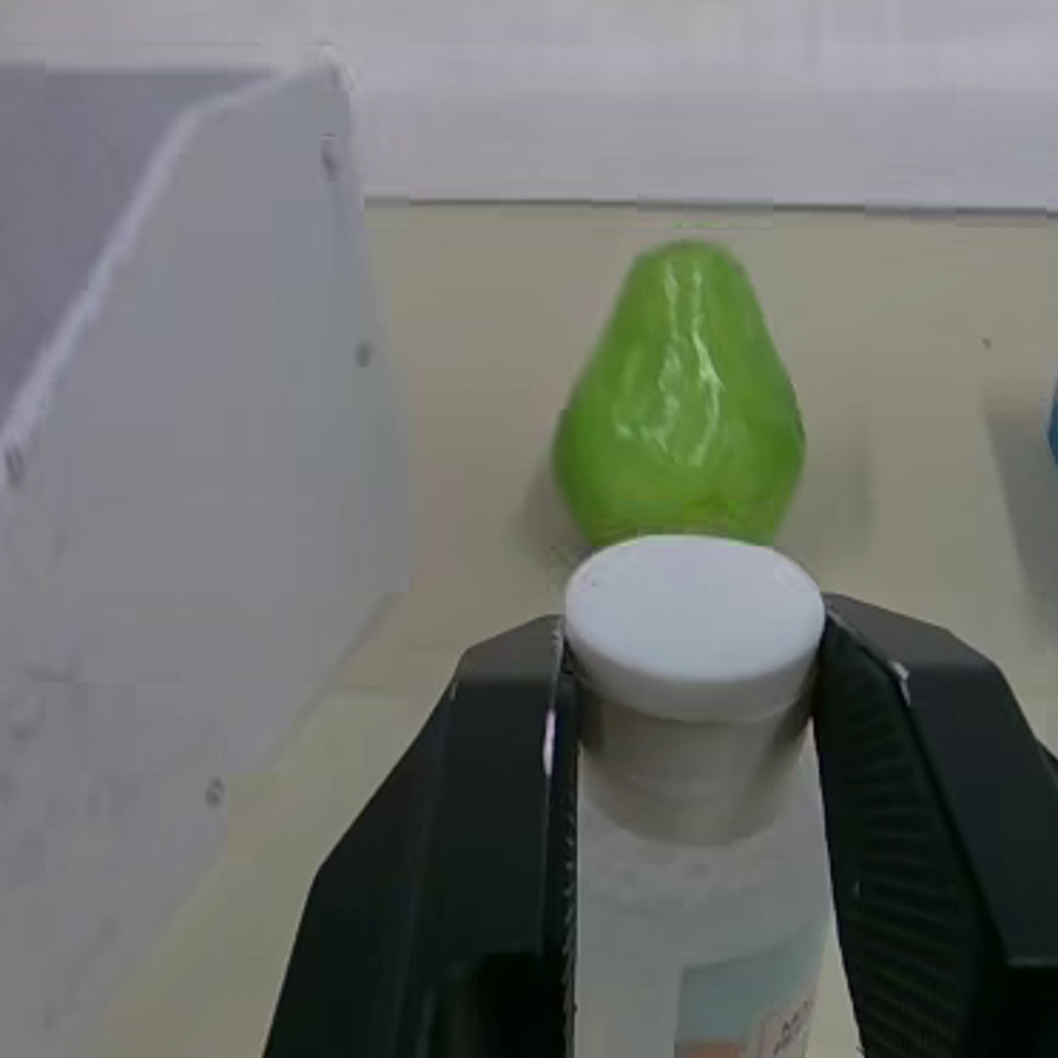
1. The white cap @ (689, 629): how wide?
about 2.1 cm
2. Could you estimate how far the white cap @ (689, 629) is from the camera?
about 9.1 cm
